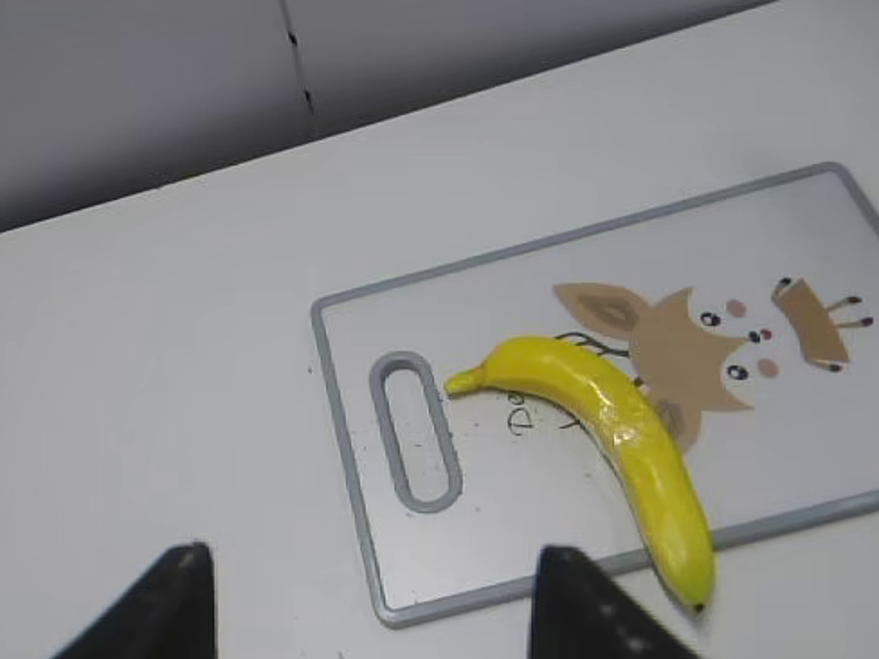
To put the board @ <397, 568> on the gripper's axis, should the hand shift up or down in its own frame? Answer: It's down.
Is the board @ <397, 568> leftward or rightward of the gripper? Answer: Right, I think.
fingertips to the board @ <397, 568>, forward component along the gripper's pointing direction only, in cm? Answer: 33.8cm ahead.
